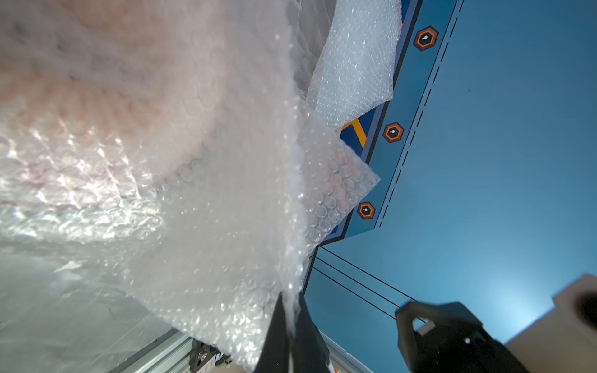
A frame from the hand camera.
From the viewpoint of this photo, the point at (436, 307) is 15.7 centimeters away.
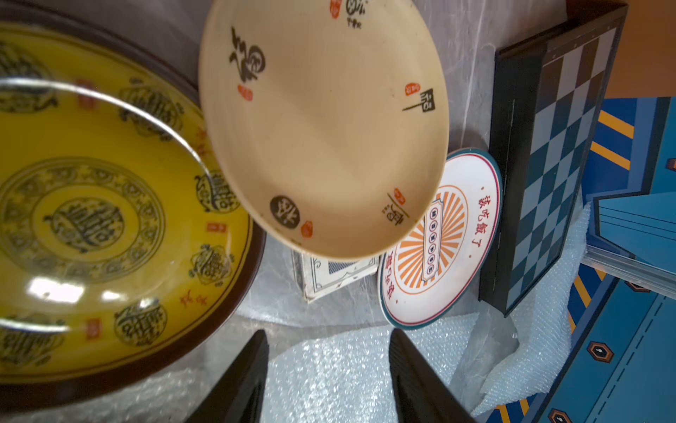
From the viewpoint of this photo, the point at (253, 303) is 16.0 centimeters away.
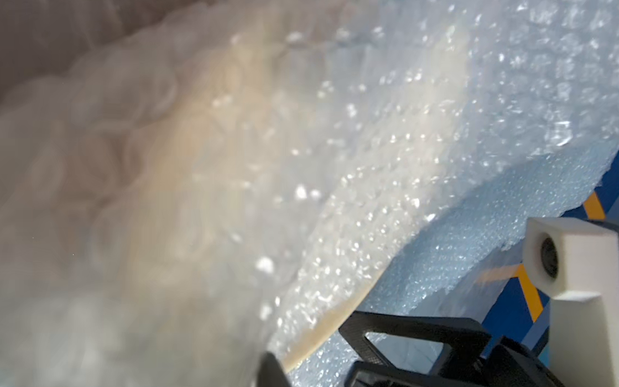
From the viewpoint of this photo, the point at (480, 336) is 24.9 centimeters away.
